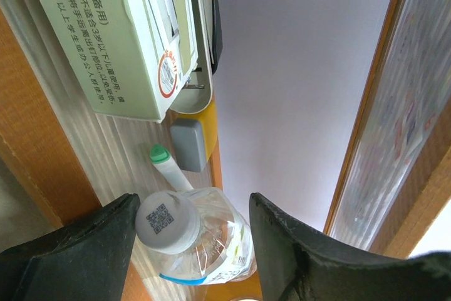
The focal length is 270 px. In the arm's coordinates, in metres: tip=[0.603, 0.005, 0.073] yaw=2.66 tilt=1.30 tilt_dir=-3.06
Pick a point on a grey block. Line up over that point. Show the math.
Grey block: pixel (189, 144)
Going straight down, the gripper lands at: (192, 196)
Offset right in the picture ≈ 0.050 m
Offset up in the picture ≈ 0.015 m
Picture right, in the arm's axes = (cos(yaw), sin(yaw)) = (cos(2.66), sin(2.66)) = (-0.886, 0.463)
Picture up, in the arm's axes = (-sin(yaw), cos(yaw)) = (-0.463, -0.886)
Move = offset right × picture right + offset up × picture up = 0.050 × (-0.886, 0.463) + 0.015 × (-0.463, -0.886) = (-0.051, 0.010) m
Goal = tip + move = (0.603, 0.005) + (-0.051, 0.010) = (0.552, 0.015) m
Distance to move = √((-0.051)² + 0.010²) = 0.052 m
Lined up before the move (within 0.02 m)? 0.052 ≥ 0.02, so no
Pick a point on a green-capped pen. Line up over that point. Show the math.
Green-capped pen: pixel (165, 163)
Going straight down, the gripper lands at: (192, 196)
Offset right in the picture ≈ 0.023 m (measured parallel to the ground, though from here the point appears left of the landing spot)
Offset up in the picture ≈ 0.008 m
Picture right, in the arm's axes = (cos(yaw), sin(yaw)) = (cos(2.66), sin(2.66)) = (-0.886, 0.463)
Picture up, in the arm's axes = (-sin(yaw), cos(yaw)) = (-0.463, -0.886)
Move = offset right × picture right + offset up × picture up = 0.023 × (-0.886, 0.463) + 0.008 × (-0.463, -0.886) = (-0.024, 0.004) m
Goal = tip + move = (0.603, 0.005) + (-0.024, 0.004) = (0.579, 0.009) m
Distance to move = √((-0.024)² + 0.004²) = 0.024 m
Lined up before the move (within 0.02 m)? 0.024 ≥ 0.02, so no
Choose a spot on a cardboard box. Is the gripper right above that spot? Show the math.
Cardboard box: pixel (118, 56)
Going straight down, the gripper lands at: (192, 196)
Offset right in the picture ≈ -0.045 m
Offset up in the picture ≈ 0.071 m
Picture right, in the arm's axes = (cos(yaw), sin(yaw)) = (cos(2.66), sin(2.66)) = (-0.886, 0.463)
Picture up, in the arm's axes = (-sin(yaw), cos(yaw)) = (-0.463, -0.886)
Move = offset right × picture right + offset up × picture up = -0.045 × (-0.886, 0.463) + 0.071 × (-0.463, -0.886) = (0.007, -0.084) m
Goal = tip + move = (0.603, 0.005) + (0.007, -0.084) = (0.610, -0.079) m
Distance to move = √(0.007² + (-0.084)²) = 0.084 m
Lined up (within 0.02 m)? 0.084 ≥ 0.02, so no
